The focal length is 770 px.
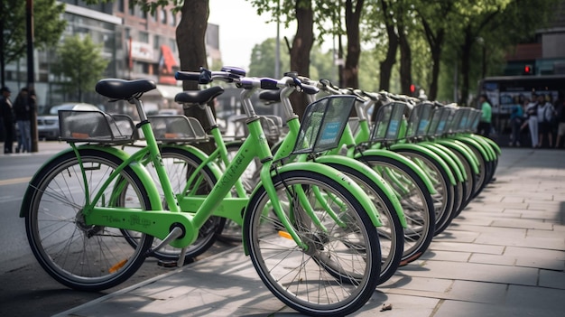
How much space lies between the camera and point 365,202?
13.1 ft

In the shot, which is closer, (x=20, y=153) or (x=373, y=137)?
(x=373, y=137)

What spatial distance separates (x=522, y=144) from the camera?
27781 mm

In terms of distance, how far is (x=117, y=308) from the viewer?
437cm

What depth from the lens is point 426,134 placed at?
7.76m

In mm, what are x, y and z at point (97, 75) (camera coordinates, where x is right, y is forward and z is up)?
(-12297, 51156, 5532)

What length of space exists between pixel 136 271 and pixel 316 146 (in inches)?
70.1

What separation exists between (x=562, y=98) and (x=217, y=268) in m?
23.8

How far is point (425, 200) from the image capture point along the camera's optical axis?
529 cm

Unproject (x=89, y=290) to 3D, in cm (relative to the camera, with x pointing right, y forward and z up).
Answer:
(-124, 494, -85)

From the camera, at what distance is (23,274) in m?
5.63

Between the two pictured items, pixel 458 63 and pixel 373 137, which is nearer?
pixel 373 137

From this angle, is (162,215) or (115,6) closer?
(162,215)

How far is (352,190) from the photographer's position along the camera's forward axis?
158 inches

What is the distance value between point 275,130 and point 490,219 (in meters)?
2.60

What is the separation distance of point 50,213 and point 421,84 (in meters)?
50.4

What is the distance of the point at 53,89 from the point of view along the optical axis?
4938cm

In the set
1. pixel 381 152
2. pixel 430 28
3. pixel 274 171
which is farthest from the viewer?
pixel 430 28

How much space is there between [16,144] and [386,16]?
46.3ft

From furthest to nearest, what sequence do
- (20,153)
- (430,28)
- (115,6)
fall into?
1. (115,6)
2. (430,28)
3. (20,153)

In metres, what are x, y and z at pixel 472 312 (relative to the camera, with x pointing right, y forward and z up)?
(1.04, 4.19, -0.84)

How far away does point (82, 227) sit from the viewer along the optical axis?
509cm

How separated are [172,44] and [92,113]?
73.9m
